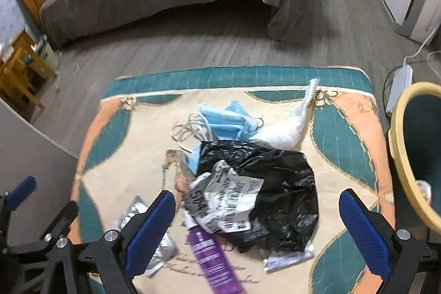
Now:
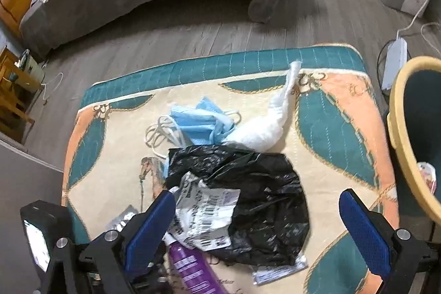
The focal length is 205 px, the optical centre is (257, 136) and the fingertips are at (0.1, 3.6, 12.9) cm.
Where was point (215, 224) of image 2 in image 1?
[240, 207]
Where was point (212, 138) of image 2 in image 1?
[240, 136]
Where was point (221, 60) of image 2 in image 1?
[248, 71]
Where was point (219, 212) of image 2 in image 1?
[243, 198]
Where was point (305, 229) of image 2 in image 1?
[315, 220]
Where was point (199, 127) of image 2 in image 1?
[229, 126]
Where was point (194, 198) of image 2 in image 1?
[222, 184]
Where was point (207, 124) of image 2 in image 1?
[236, 124]
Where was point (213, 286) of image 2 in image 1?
[226, 269]
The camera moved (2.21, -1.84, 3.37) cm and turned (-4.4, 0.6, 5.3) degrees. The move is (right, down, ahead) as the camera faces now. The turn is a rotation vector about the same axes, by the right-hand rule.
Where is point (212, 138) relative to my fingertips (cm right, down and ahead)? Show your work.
In image 1: (240, 136)
Lens distortion: small
Corrected for the turn = (240, 136) rotated by (4.4, -0.6, -5.3) degrees = (237, 122)
Parallax in x = 237 - 212 = 25 px
Pixels from centre = 237 - 257 = -20 px
Depth = (focal length * move right - pixels from centre * move ahead) / parallax = (205 * 2.21 - (-20) * 3.37) / 25 = (453.05 - (-67.4)) / 25 = 520.45 / 25 = 20.8 cm
Right of the camera = (x - centre x) * depth / focal length = (212 - 257) * 20.8 / 205 = -4.6 cm
Down from the camera = (y - centre y) * depth / focal length = (138 - 136) * 20.8 / 205 = 0.2 cm
Offset = (right, down, depth) - fingertips = (-4.6, 0.2, 20.8) - (0.1, 3.6, 12.9) = (-4.7, -3.4, 7.9) cm
Would the fingertips close on that exact spot? no
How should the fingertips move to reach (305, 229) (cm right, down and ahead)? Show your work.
In image 1: (315, 220)
Lens distortion: noticeable, but triangulation still works here
Corrected for the turn = (315, 220) rotated by (4.4, -0.6, -5.3) degrees = (318, 197)
Parallax in y = 197 - 229 = -32 px
Pixels from centre = 197 - 136 = 61 px
Depth = (focal length * move down - pixels from centre * move ahead) / parallax = (205 * (-1.84) - 61 * 3.37) / (-32) = (-377.2 - 205.57) / (-32) = -582.77 / (-32) = 18.2 cm
Right of the camera ~ 4.8 cm
Down from the camera ~ 9.0 cm
Offset = (right, down, depth) - fingertips = (4.8, 9.0, 18.2) - (0.1, 3.6, 12.9) = (4.7, 5.4, 5.3) cm
Would the fingertips close on that exact spot? no
